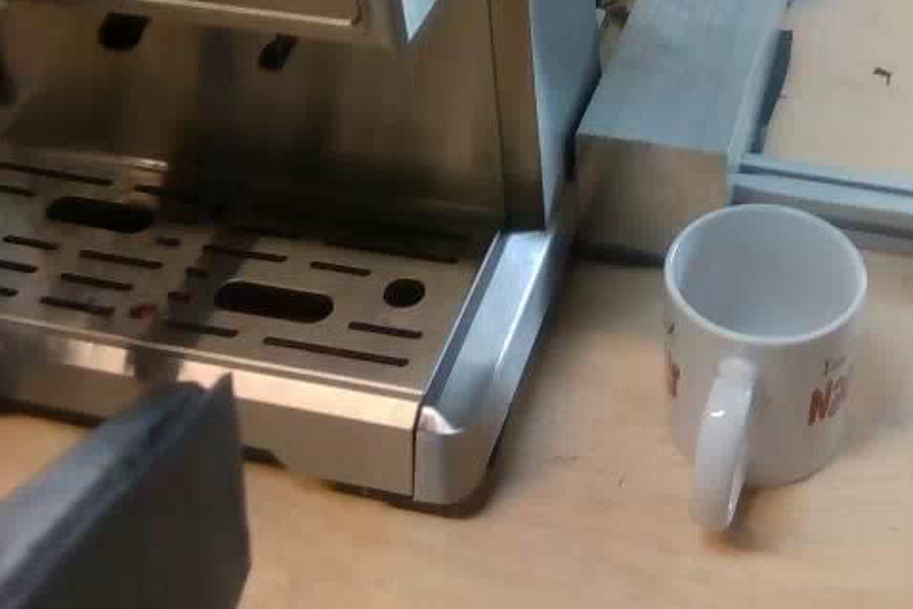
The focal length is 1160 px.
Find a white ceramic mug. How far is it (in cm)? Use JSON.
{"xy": [776, 304], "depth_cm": 52.8}
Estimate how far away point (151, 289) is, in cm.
53.4
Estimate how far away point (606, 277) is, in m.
0.613
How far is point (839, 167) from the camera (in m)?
0.682
